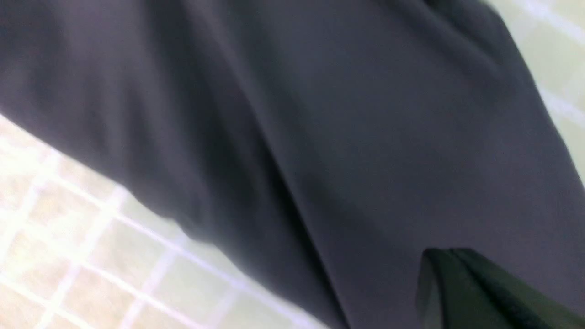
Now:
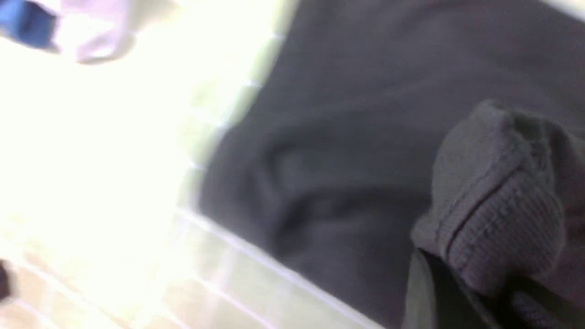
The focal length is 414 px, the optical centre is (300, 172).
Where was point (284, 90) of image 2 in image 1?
out of view
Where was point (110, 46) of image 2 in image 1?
out of view
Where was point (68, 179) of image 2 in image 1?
out of view
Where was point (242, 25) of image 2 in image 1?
out of view
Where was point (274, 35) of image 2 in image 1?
out of view
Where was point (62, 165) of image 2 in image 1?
out of view
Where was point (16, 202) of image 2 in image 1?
out of view
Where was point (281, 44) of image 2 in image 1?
out of view
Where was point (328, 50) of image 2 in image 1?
out of view
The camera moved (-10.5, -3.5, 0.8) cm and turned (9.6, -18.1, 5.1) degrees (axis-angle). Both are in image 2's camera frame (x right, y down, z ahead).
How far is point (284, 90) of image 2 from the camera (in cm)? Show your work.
Match in image 1: out of view, so can't triangulate
Depth by eye ≈ 30.1 cm
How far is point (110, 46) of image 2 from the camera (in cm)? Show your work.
Match in image 1: out of view, so can't triangulate
Depth by eye ≈ 36.5 cm
